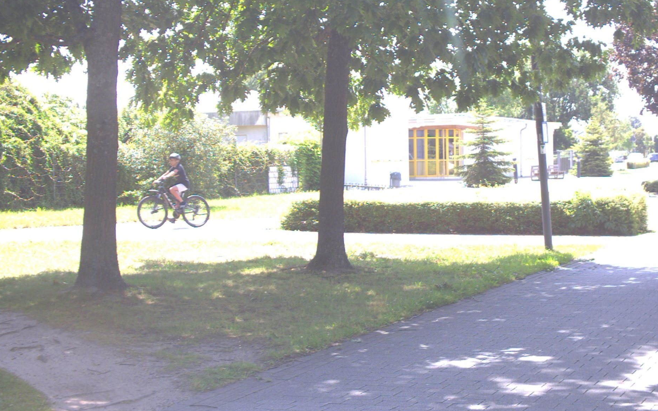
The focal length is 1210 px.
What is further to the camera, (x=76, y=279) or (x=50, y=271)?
(x=50, y=271)

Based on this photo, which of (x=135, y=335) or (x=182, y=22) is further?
(x=182, y=22)

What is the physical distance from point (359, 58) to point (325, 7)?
3.89 metres

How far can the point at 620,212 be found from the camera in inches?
913

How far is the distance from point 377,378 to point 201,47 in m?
9.12

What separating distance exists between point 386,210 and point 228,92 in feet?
19.1

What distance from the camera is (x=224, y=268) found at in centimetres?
1607

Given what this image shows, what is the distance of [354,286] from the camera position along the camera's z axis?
46.7 ft

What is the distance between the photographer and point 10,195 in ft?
96.5

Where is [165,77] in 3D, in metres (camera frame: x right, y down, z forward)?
(-2.34, -1.82, 17.29)

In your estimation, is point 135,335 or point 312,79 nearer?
point 135,335

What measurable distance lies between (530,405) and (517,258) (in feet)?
34.8

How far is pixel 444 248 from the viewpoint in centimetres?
1953

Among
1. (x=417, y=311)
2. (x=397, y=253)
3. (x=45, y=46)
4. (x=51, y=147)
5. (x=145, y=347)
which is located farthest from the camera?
(x=51, y=147)

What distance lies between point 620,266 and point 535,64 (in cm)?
322

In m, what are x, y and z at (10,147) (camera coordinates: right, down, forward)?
(-7.75, -1.41, 29.39)

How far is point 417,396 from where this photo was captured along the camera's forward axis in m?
8.19

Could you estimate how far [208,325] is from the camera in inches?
443

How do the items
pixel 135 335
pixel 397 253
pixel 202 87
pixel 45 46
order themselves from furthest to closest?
pixel 397 253, pixel 202 87, pixel 45 46, pixel 135 335

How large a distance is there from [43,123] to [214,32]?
15085mm

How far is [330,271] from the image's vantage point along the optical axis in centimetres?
1540

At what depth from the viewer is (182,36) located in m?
17.2

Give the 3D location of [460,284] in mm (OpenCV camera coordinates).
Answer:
(1580, 937, 14482)
